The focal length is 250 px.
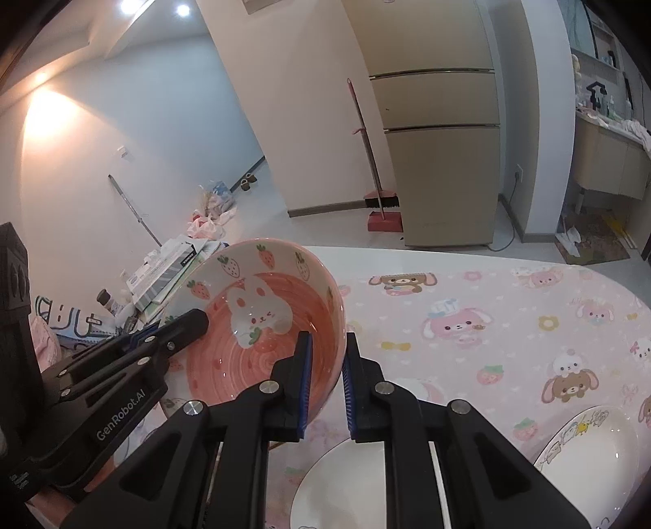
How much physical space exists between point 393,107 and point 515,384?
1.01 m

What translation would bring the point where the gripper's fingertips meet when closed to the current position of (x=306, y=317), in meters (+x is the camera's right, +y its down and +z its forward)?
(-0.012, -0.010, 0.026)

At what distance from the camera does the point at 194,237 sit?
81.54 inches

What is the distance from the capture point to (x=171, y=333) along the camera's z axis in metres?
0.13

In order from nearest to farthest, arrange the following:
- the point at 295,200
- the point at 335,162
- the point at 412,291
the point at 412,291, the point at 335,162, the point at 295,200

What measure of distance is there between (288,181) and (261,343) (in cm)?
180.4

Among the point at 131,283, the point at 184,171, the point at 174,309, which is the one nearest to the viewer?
the point at 174,309

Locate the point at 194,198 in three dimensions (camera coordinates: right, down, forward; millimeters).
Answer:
(-1441, -834, 2409)

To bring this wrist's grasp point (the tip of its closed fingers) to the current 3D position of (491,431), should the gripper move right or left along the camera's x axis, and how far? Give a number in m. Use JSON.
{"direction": "right", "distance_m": 0.047}

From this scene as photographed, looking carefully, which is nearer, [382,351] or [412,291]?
[382,351]

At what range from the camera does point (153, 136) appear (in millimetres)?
1799

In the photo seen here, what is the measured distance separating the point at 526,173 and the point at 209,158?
10.129ft

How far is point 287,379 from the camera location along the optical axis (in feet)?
0.28

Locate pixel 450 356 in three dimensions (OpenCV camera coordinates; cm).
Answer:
(14.6, 9.6, 25.3)

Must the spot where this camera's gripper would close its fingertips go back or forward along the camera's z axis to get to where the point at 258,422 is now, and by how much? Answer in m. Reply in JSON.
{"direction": "back", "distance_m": 0.068}

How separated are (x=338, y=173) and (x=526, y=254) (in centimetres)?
131.6

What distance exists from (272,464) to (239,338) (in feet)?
0.59

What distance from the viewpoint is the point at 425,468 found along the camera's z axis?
4.2cm

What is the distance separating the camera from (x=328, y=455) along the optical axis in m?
0.19

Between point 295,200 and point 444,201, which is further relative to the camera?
point 295,200

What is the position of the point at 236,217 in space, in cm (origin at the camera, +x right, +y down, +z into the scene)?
(-92.2, -59.3, 243.6)

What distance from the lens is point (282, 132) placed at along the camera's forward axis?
148.3 centimetres

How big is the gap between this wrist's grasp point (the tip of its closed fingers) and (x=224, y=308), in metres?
0.08

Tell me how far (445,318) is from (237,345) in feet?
0.82

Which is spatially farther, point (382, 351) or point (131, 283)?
point (131, 283)

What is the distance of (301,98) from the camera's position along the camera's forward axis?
1.27 m

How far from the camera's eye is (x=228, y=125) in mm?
2745
